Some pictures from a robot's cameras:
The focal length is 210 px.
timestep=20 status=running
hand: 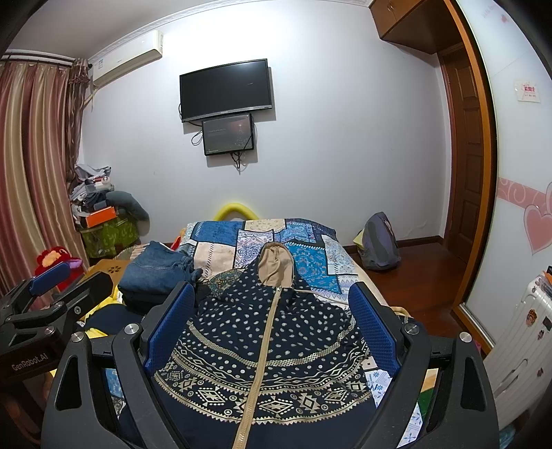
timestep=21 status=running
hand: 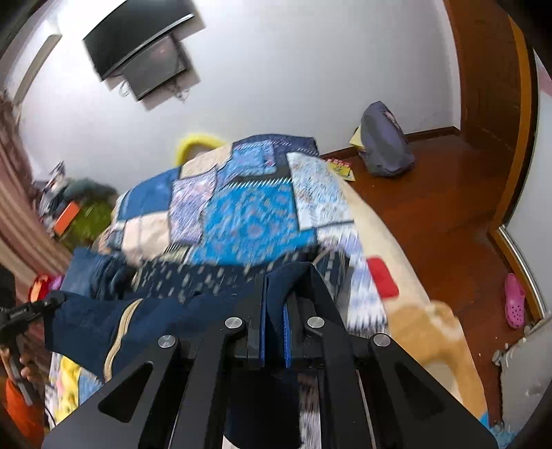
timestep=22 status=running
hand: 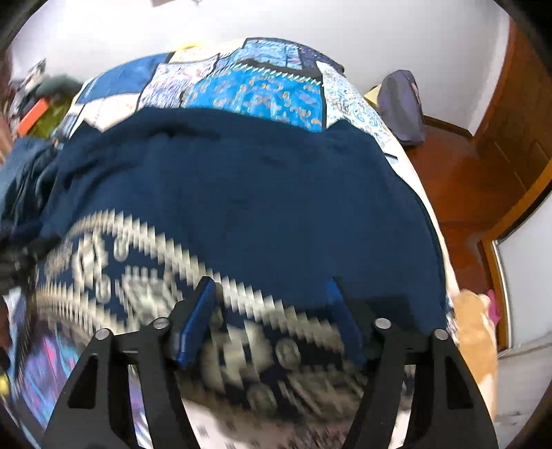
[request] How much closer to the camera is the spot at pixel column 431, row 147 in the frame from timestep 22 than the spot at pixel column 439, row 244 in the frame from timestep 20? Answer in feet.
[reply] 2.4 feet.
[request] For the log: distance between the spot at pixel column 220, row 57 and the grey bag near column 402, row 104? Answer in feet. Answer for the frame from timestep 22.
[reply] 3.3 feet.
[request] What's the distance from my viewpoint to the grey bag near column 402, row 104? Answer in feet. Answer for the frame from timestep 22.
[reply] 2.8 feet.
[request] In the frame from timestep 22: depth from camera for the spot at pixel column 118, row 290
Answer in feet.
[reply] 0.3 feet.
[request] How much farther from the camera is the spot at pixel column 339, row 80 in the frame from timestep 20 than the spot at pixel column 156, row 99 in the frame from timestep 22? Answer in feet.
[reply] 3.2 feet.
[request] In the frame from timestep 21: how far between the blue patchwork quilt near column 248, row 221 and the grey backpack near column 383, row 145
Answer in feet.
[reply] 3.4 feet.
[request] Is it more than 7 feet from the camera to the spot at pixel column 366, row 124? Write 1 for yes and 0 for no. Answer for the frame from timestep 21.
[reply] 0
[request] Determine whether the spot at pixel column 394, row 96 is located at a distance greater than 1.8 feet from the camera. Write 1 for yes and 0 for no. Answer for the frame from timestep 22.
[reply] 1
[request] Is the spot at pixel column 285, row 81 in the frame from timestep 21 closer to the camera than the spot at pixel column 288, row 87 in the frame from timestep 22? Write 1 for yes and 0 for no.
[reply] 0
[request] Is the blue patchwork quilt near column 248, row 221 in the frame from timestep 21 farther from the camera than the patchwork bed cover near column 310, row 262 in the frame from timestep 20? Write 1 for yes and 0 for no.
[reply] 0
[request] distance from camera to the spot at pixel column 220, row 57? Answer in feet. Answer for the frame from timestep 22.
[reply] 1.2 feet.
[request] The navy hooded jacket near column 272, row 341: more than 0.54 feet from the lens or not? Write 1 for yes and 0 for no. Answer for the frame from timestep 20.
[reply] 1
